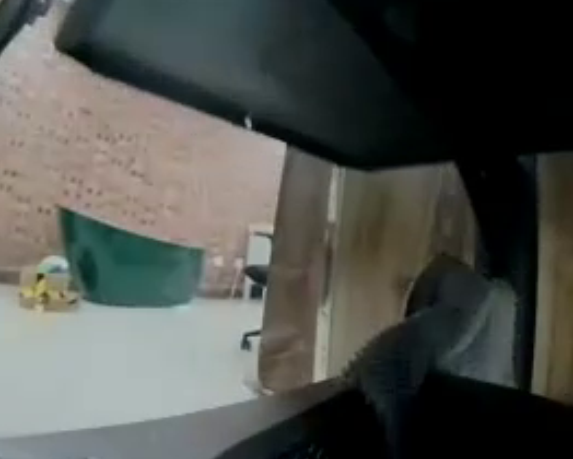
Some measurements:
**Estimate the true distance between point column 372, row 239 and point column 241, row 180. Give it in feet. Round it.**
roughly 13 ft

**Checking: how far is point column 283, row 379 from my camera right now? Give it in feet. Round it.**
roughly 3 ft

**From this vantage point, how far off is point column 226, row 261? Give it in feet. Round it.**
roughly 14 ft

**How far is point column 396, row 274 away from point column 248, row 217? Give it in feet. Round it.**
roughly 13 ft

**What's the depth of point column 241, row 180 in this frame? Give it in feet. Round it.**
roughly 14 ft

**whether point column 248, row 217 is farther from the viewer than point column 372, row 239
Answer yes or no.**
yes

